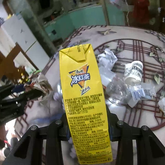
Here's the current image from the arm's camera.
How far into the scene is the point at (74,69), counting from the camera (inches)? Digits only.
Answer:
3.4
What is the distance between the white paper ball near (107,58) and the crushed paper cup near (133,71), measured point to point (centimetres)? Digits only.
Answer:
9.3
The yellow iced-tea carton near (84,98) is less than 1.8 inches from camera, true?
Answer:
No
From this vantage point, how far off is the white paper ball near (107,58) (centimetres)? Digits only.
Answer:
25.8
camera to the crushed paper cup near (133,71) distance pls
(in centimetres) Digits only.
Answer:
20.4
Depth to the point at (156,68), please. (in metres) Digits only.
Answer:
0.226
